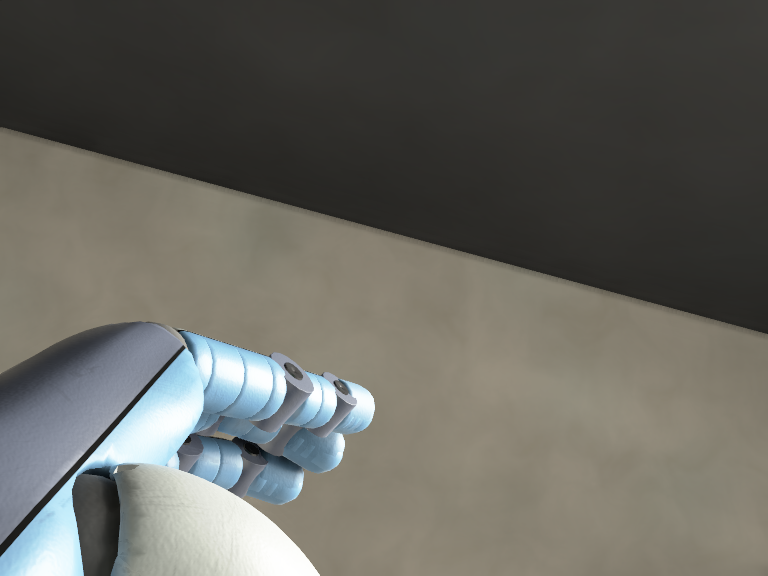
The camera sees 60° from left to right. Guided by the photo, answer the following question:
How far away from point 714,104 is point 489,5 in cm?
92.1

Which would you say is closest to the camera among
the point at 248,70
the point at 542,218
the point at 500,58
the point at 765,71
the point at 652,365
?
the point at 765,71

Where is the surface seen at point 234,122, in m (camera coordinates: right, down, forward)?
(-0.795, -0.880, 3.510)

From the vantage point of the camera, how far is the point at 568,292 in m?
4.333

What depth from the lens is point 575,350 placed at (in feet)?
13.847

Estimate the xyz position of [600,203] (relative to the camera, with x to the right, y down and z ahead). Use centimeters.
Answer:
(108.8, -42.5, 331.7)

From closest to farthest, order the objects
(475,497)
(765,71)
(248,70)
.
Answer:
(765,71) < (248,70) < (475,497)

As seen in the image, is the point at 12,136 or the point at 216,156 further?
the point at 12,136

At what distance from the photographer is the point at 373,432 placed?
3985 mm

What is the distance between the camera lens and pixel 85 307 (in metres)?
4.086

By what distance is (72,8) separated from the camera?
9.556ft

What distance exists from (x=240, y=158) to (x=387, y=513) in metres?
2.257

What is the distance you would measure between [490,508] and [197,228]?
2528 millimetres

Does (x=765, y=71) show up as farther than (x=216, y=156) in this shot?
No

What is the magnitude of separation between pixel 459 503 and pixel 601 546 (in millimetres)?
869

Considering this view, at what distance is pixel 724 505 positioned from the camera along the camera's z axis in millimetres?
4000

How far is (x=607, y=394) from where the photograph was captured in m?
4.151

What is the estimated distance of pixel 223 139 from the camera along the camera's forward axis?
3.730 metres

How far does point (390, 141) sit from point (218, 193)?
157.1cm

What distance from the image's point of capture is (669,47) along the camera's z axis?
2.229m

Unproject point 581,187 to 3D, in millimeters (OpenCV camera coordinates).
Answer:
(963, -490, 3221)

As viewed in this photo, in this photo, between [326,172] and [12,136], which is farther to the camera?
[12,136]

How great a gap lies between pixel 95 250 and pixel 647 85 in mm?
3353
